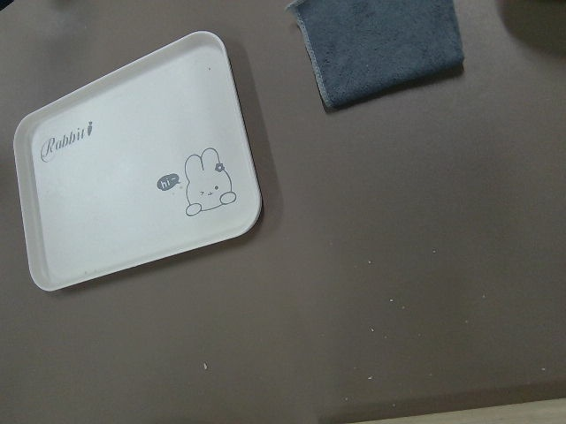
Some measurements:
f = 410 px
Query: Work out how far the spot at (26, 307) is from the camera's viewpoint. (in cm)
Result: 50.0
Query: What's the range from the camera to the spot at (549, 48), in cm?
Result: 32.2
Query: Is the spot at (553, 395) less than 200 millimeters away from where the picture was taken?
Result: no
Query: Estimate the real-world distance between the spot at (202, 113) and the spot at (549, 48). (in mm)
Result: 316
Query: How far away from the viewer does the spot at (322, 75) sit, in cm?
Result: 37.6
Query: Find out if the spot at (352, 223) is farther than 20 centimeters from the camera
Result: yes
